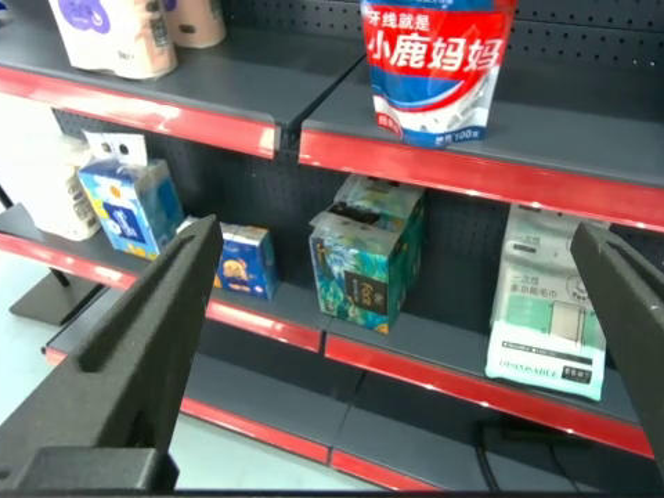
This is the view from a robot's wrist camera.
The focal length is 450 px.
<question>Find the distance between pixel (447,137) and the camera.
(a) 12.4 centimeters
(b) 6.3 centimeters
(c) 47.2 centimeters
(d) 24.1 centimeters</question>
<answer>c</answer>
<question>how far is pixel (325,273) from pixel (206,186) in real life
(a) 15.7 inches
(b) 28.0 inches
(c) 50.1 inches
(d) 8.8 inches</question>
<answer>a</answer>
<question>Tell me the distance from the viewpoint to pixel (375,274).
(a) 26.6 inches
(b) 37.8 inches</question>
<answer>a</answer>
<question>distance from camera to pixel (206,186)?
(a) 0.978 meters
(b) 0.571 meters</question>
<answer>a</answer>
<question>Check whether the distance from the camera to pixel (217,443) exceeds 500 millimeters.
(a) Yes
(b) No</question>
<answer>a</answer>
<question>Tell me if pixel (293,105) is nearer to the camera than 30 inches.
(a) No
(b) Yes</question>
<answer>b</answer>
